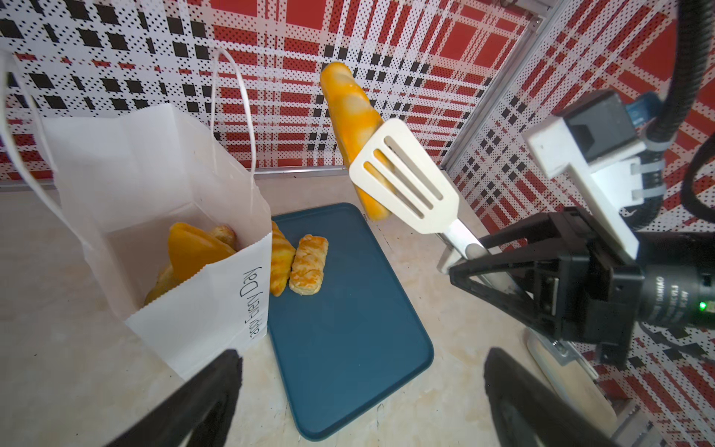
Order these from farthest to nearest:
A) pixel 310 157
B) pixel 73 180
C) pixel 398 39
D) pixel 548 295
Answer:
pixel 310 157 > pixel 398 39 > pixel 73 180 > pixel 548 295

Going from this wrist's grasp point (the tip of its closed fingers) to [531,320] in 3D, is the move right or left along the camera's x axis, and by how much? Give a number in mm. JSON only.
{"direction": "right", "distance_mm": 122}

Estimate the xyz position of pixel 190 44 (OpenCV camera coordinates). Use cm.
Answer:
(-28.8, -27.4, 41.8)

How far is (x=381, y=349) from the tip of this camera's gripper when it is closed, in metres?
0.40

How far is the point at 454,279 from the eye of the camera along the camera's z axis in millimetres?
206

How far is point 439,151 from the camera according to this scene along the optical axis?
0.87 m

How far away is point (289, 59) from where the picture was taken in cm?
49.4

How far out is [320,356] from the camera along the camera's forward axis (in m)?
0.42

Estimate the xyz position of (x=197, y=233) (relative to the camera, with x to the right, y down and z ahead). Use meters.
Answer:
(-0.203, 0.015, 0.307)

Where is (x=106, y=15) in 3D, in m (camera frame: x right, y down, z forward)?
(-0.365, -0.272, 0.357)

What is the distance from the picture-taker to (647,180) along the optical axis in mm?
153

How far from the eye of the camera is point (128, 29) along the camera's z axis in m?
0.38

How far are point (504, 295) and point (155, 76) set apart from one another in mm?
600

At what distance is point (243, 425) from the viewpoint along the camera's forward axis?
350 mm

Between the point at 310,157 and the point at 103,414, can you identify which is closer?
the point at 103,414

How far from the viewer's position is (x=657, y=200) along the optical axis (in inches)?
6.07

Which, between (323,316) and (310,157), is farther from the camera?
(310,157)

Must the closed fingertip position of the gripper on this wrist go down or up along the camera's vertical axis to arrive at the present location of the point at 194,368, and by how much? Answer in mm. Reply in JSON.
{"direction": "down", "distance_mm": 107}

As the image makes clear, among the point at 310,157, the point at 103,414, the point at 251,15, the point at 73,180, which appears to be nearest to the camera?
the point at 73,180

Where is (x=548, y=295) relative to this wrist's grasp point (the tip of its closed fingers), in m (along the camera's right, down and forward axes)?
(0.127, -0.004, 0.077)

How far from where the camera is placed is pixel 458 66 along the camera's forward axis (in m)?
0.65

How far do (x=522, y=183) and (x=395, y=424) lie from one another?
64.9cm

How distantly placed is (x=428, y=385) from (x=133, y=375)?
453 mm

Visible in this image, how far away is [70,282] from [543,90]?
1.02 meters

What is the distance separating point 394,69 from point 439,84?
153mm
